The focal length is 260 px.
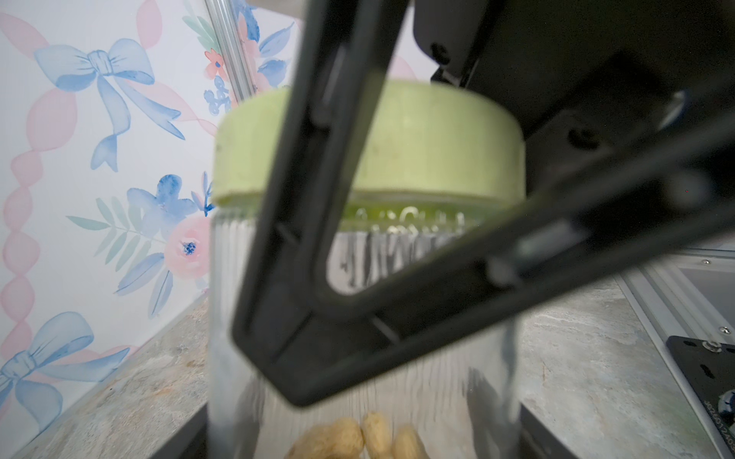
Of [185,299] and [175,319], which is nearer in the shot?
[175,319]

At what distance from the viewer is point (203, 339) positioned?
42.0cm

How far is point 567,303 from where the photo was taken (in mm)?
383

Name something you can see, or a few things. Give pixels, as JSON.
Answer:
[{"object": "moldy peanuts", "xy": [358, 437]}, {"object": "small clear ribbed cylindrical jar", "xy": [417, 398]}]

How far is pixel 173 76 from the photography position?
0.48 metres

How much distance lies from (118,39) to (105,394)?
0.50m

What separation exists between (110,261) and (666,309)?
2.722 ft

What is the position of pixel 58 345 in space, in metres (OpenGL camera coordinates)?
(-0.435, -0.150, -0.367)

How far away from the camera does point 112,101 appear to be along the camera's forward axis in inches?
15.89

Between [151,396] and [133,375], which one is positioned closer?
[151,396]

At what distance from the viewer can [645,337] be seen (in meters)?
0.32

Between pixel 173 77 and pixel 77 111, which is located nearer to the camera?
pixel 77 111

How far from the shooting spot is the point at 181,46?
488 mm

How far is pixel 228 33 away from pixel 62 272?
50.5 cm

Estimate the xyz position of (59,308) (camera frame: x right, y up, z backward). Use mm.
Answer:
(-432, -99, -365)

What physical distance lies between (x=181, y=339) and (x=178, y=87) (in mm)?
432

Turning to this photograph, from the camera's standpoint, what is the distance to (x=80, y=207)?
0.38m

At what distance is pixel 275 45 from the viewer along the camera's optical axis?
53.9 cm
